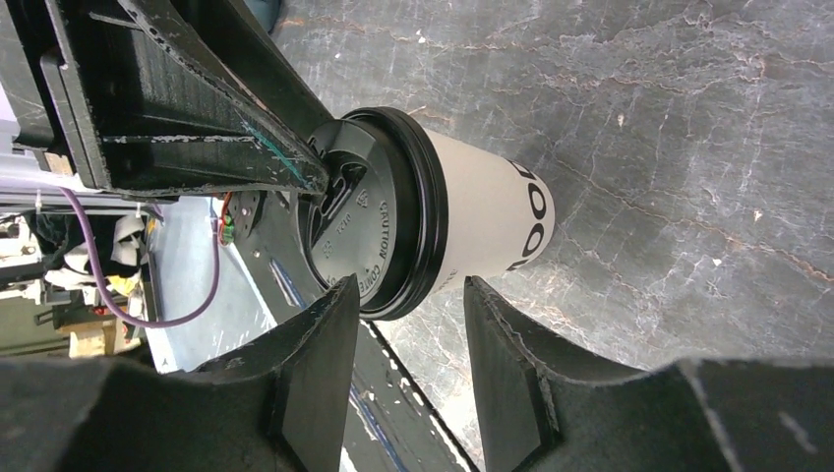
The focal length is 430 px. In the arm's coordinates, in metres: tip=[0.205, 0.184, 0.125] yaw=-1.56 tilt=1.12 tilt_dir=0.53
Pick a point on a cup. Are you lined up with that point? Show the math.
Cup: pixel (433, 213)
Spot straight below the gripper: (424, 283)
Offset right in the picture ~ 0.005 m
Offset up in the picture ~ 0.025 m
Picture right, in the arm's axes = (cos(yaw), sin(yaw)) = (cos(-1.56), sin(-1.56)) = (0.011, -1.000)
Picture up, in the arm's axes = (-sin(yaw), cos(yaw)) = (1.000, 0.011)
Move = offset right * picture right + offset up * picture up = 0.005 * (0.011, -1.000) + 0.025 * (1.000, 0.011) = (0.025, -0.005) m
Goal = tip + move = (0.205, 0.184) + (0.025, -0.005) = (0.230, 0.179) m
Length of the move = sqrt(0.025**2 + (-0.005)**2) = 0.025 m
Lined up (within 0.02 m)? 0.025 >= 0.02, so no
